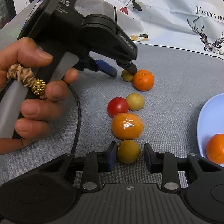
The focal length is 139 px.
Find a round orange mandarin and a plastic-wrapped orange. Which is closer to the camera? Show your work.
Round orange mandarin: at (143, 79), depth ≈ 22.8 cm
Plastic-wrapped orange: at (127, 125), depth ≈ 16.6 cm
Depths: 16.6 < 22.8
Answer: plastic-wrapped orange
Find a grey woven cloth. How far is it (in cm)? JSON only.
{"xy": [169, 85], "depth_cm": 25.0}
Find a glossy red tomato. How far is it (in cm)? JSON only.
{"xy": [117, 107], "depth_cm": 19.3}
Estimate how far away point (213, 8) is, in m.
0.30
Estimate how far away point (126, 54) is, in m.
0.17
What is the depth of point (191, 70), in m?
0.28
